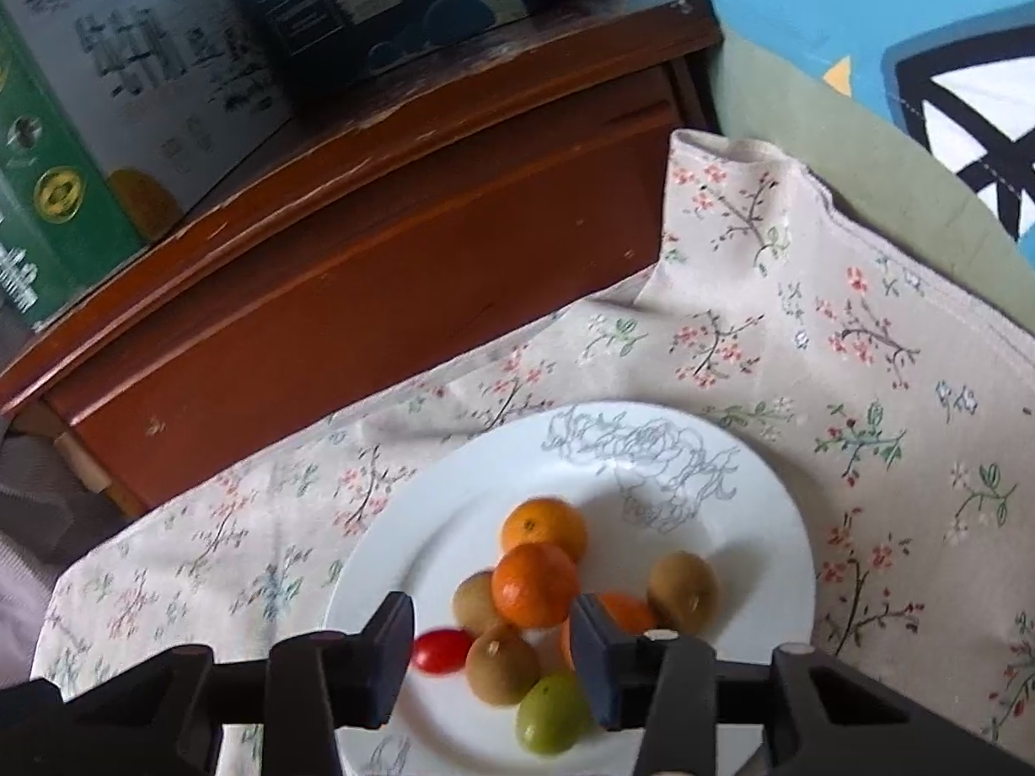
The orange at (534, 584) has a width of 0.031 m.
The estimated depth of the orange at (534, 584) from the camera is 0.216 m.
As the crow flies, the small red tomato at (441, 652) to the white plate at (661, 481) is 0.117 m.
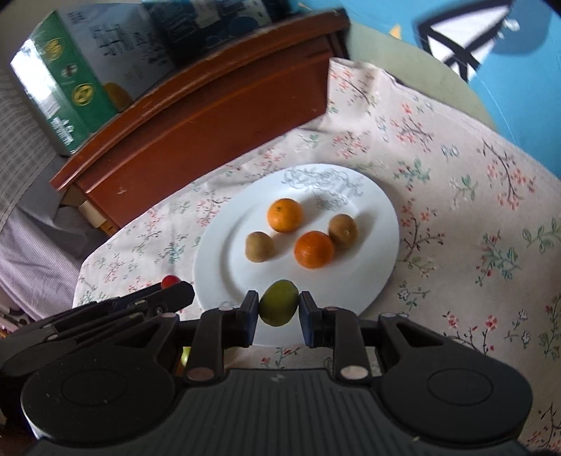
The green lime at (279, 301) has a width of 0.019 m.
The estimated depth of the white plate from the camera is 0.274 m.
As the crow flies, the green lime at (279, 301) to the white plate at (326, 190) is 0.169 m.
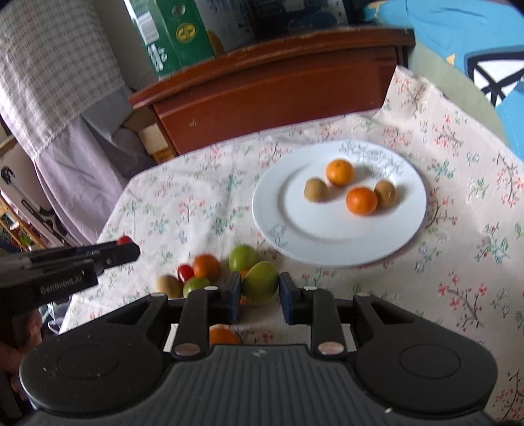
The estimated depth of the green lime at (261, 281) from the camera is 0.138 m.
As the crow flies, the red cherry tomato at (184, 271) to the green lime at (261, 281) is 0.141 m.
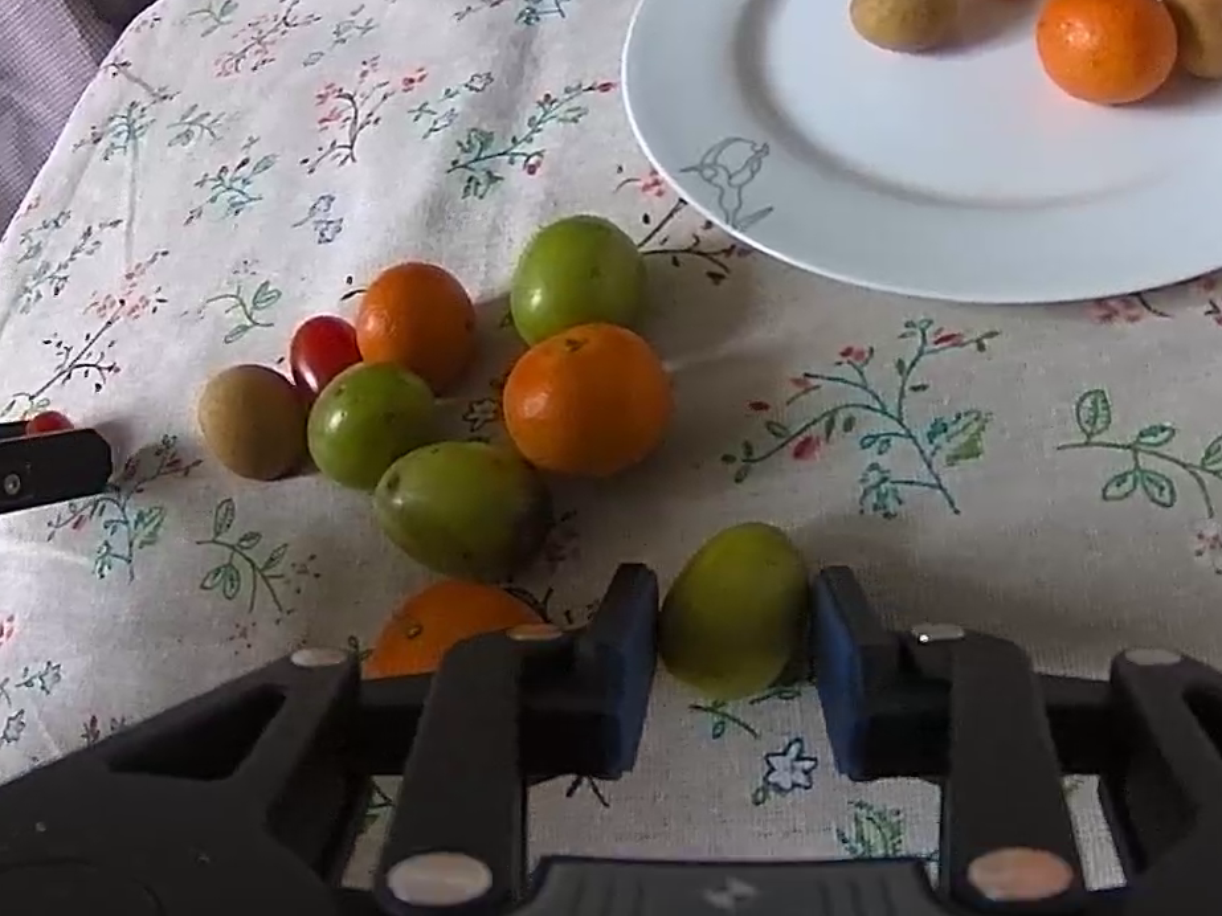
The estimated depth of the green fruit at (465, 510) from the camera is 0.179 m.
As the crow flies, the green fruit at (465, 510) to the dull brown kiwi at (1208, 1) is 0.200 m.
